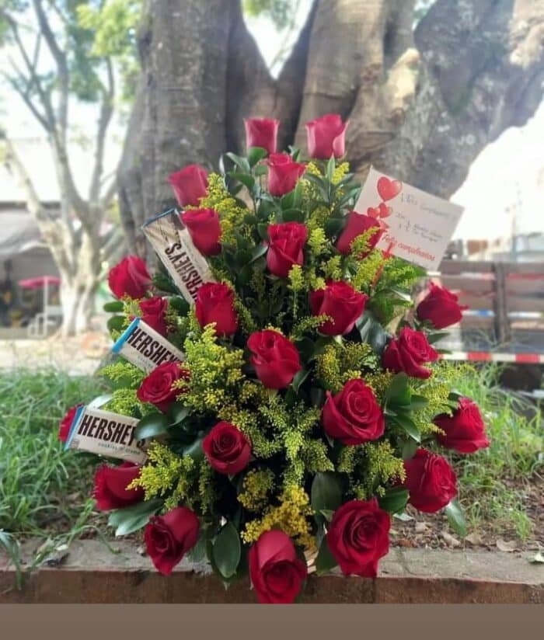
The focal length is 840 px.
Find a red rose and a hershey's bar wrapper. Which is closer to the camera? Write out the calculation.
Red rose: at (359, 537), depth: about 100.1 cm
Hershey's bar wrapper: at (178, 253), depth: about 116.9 cm
Compare the depths: 100.1 < 116.9
Closer to the camera: red rose
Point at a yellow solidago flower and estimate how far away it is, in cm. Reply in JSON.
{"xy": [286, 519], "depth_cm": 104.0}
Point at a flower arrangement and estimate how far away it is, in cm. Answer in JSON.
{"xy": [281, 379], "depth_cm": 103.5}
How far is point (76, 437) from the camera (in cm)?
108.6
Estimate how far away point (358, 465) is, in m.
1.109
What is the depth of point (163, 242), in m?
1.171
